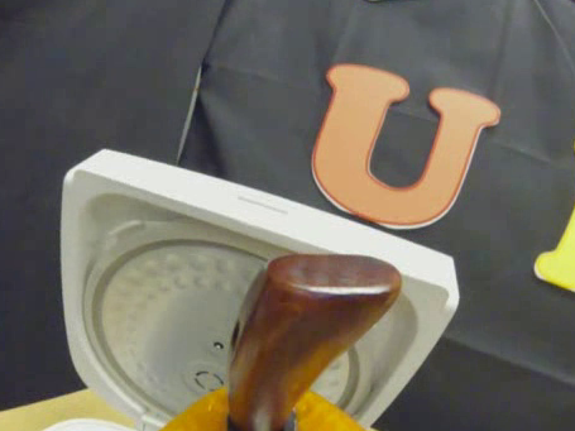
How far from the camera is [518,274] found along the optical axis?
60.7 centimetres

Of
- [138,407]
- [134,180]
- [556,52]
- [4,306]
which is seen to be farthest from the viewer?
[4,306]

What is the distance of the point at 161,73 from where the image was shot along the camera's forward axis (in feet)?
2.274

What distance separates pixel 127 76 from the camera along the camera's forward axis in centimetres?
68.9

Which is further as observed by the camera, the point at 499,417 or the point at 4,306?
the point at 4,306

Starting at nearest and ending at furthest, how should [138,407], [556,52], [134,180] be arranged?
[134,180] → [138,407] → [556,52]

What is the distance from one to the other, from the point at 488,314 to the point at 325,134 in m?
0.459

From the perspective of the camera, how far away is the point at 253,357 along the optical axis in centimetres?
9.0

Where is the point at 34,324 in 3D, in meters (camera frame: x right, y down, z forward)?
(-0.569, 0.278, 0.766)

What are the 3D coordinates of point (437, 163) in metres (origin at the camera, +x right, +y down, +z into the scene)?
(0.261, -0.102, 0.669)

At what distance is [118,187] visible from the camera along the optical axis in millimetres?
186

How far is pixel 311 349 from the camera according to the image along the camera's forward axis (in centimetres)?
8.6

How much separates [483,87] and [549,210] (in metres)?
0.266

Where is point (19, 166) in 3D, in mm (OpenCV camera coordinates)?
(-542, -120, 698)

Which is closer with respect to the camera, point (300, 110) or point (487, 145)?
point (487, 145)

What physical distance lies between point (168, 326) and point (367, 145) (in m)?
0.563

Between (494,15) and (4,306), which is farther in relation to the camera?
(4,306)

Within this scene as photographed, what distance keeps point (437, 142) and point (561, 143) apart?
9.21 inches

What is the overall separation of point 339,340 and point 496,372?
2.245ft

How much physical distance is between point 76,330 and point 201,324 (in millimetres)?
91

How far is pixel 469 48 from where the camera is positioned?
0.641 meters

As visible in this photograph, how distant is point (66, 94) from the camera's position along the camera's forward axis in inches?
26.88

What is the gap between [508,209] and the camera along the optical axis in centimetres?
62.3
